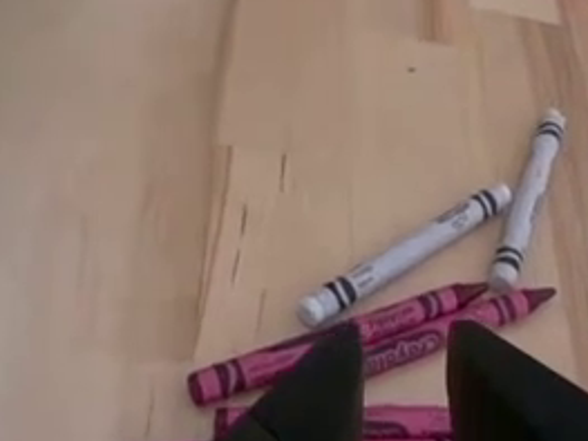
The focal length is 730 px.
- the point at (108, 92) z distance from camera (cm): 23.0
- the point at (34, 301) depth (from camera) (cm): 18.9
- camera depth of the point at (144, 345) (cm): 18.8
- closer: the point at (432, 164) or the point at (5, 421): point at (5, 421)
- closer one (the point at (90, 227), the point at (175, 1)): point at (90, 227)
